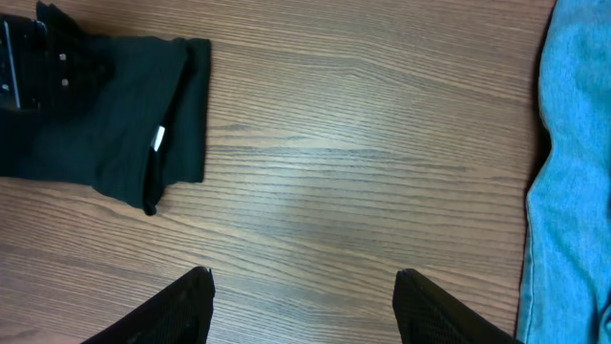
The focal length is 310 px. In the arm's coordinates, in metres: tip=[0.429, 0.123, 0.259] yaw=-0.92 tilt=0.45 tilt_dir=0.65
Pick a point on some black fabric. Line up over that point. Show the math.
Black fabric: pixel (81, 147)
Where the gripper would land: (303, 206)
Error right in the image ≈ -0.257 m
Error up in the image ≈ 0.066 m
Image right, in the arm's axes = (cos(yaw), sin(yaw)) = (cos(-0.92), sin(-0.92)) = (0.606, -0.796)
Image up, in the arm's axes = (-sin(yaw), cos(yaw)) = (0.796, 0.606)
Move = error right × image right + error up × image up = -0.257 × (0.606, -0.796) + 0.066 × (0.796, 0.606) = (-0.103, 0.245) m
New position = tip + move = (0.429, 0.123) + (-0.103, 0.245) = (0.326, 0.368) m
Distance to move = √((-0.103)² + 0.245²) = 0.266 m
Already lined up (within 0.02 m)? 0.266 ≥ 0.02, so no
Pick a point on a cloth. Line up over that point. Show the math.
Cloth: pixel (565, 292)
Where the gripper would land: (303, 206)
Error right in the image ≈ 0.287 m
Error up in the image ≈ -0.092 m
Image right, in the arm's axes = (cos(yaw), sin(yaw)) = (cos(-0.92), sin(-0.92)) = (0.606, -0.796)
Image up, in the arm's axes = (-sin(yaw), cos(yaw)) = (0.796, 0.606)
Move = error right × image right + error up × image up = 0.287 × (0.606, -0.796) + (-0.092) × (0.796, 0.606) = (0.101, -0.284) m
New position = tip + move = (0.429, 0.123) + (0.101, -0.284) = (0.530, -0.161) m
Distance to move = √(0.101² + (-0.284)²) = 0.301 m
Already lined up (within 0.02 m)? 0.301 ≥ 0.02, so no
